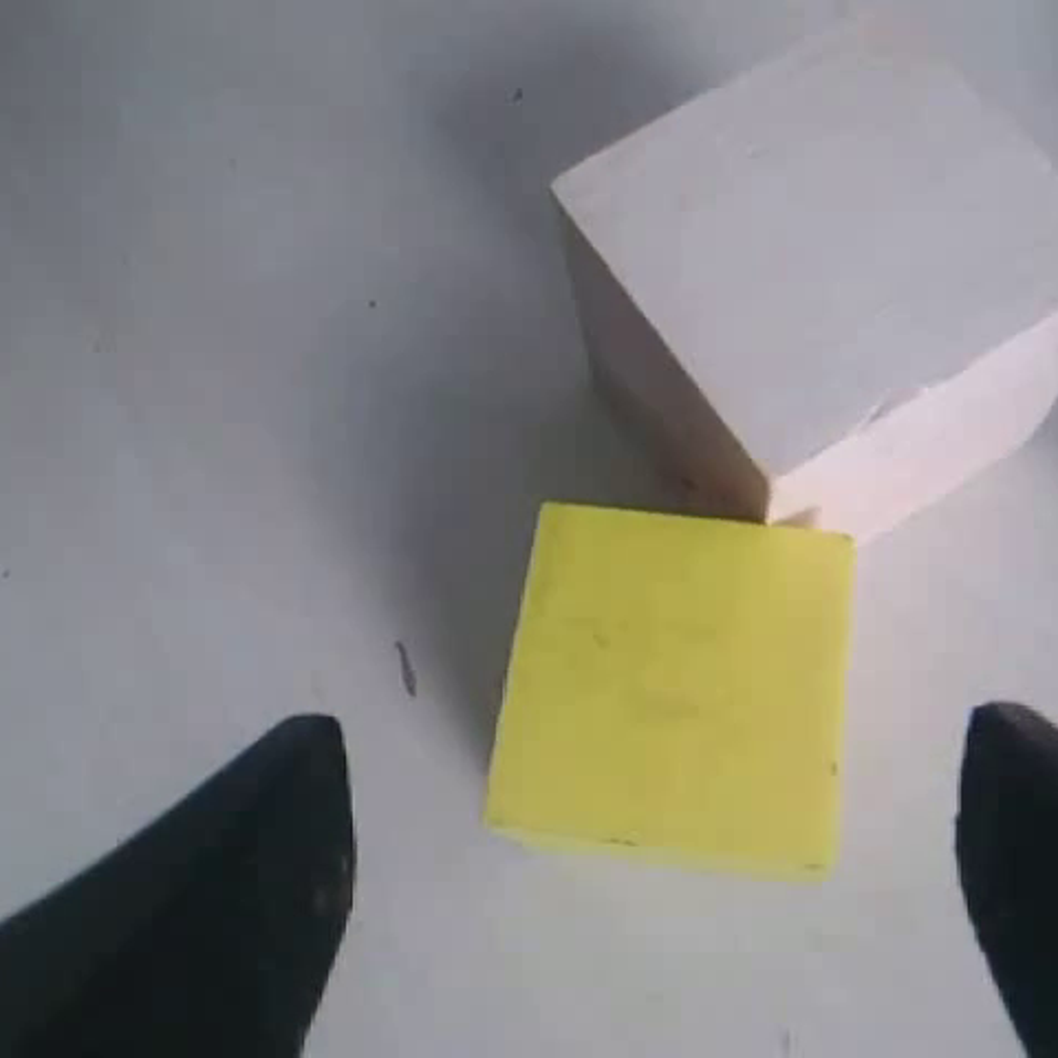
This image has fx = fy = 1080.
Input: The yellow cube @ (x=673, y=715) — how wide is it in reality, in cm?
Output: About 5.8 centimetres.
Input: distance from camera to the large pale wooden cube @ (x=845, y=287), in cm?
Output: About 19.6 centimetres.
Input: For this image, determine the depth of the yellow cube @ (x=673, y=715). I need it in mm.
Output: About 188 millimetres.
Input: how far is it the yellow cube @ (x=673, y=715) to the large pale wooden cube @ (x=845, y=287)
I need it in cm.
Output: About 8.2 centimetres.
